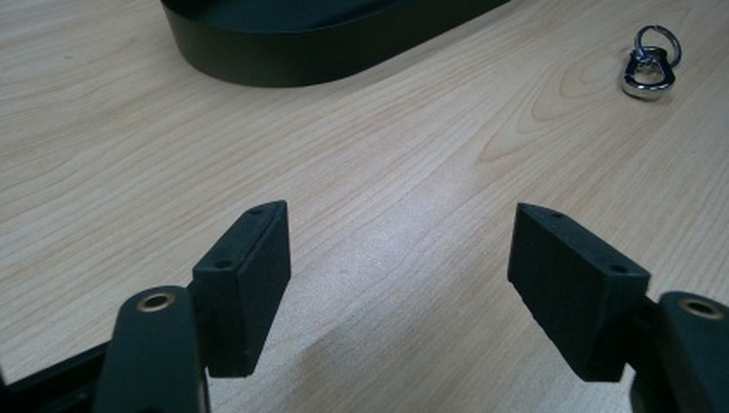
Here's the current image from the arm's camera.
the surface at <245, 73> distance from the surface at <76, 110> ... 9.0 cm.
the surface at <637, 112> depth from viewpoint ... 19.5 cm.
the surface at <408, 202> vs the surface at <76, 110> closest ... The surface at <408, 202>.
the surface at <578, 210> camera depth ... 15.4 cm.
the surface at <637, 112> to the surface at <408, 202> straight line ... 14.0 cm.
